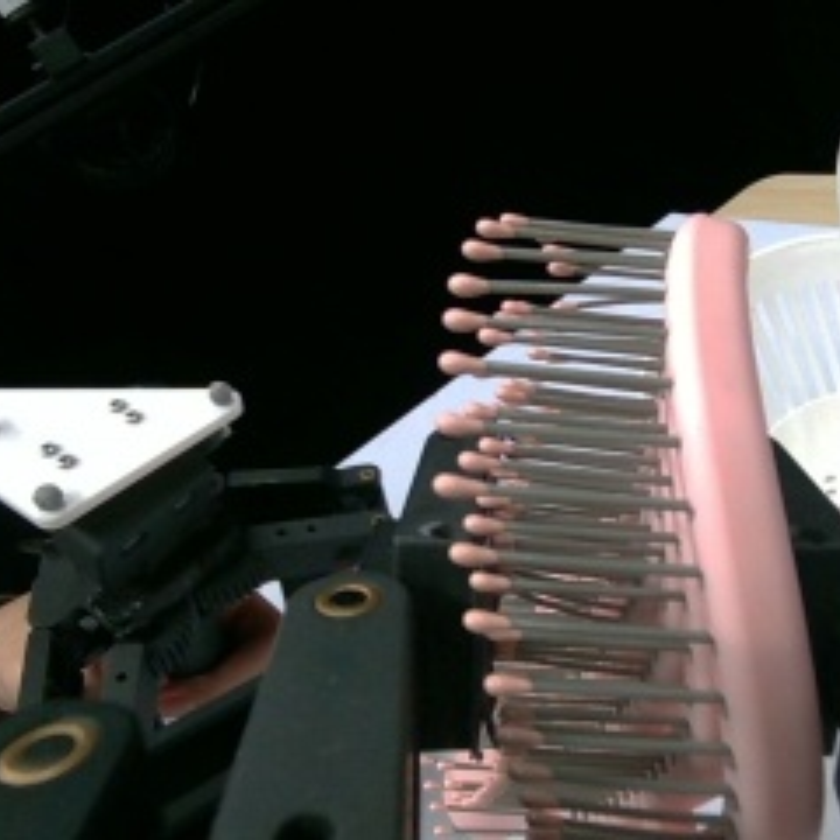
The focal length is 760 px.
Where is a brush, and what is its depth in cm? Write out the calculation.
Position in the image: (621, 547)
Opposite edges: (465, 532), (786, 521)
Size in the image = sqrt((786 - 465)**2 + (532 - 521)**2) = 321 px
Actual size ~ 3.2 cm
Depth = focal length * actual size / size in the image = 760 * 3.2 / 321 = 7.6 cm
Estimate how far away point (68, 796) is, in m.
0.051
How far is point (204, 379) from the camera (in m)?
1.009
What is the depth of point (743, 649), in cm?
6.8
